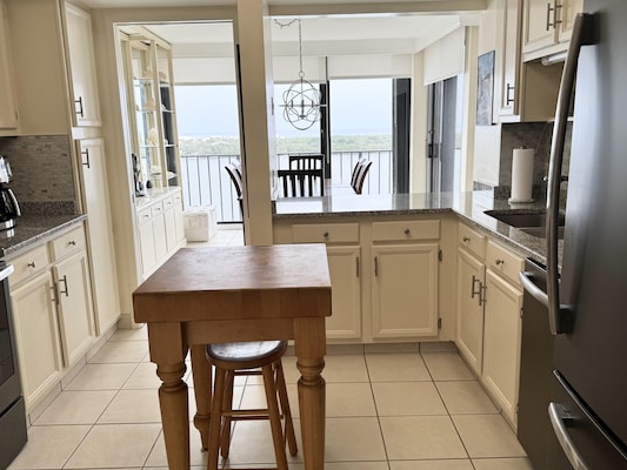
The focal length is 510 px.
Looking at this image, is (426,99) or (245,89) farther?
(426,99)

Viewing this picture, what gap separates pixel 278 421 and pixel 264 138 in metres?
1.59

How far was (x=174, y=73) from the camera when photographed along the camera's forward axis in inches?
260

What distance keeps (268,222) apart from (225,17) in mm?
1413

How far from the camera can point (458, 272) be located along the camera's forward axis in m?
3.00

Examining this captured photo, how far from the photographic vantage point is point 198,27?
16.4ft

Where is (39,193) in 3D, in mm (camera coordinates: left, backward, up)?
(1661, -3102, 254)

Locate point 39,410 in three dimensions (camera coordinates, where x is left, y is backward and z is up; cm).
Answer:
(140, -264, -90)

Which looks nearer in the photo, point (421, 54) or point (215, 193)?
point (421, 54)

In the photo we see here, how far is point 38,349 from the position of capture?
253 centimetres

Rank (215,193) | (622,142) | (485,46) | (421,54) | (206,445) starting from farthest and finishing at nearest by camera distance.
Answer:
(215,193)
(421,54)
(485,46)
(206,445)
(622,142)

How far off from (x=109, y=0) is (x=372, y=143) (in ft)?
15.5

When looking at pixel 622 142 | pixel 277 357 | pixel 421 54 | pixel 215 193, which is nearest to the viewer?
pixel 622 142

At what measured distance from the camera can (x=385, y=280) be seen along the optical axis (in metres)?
3.05

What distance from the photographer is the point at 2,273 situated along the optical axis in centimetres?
213

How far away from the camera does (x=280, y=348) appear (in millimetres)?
1830

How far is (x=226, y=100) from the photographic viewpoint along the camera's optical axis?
7129mm

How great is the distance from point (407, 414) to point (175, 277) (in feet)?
4.83

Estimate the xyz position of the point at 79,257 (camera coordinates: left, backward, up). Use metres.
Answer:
(1.38, -3.02, -0.13)

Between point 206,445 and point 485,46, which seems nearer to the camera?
point 206,445

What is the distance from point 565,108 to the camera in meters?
1.10

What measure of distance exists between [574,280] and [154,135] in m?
4.70

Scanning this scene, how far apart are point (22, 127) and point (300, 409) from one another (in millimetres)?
2418
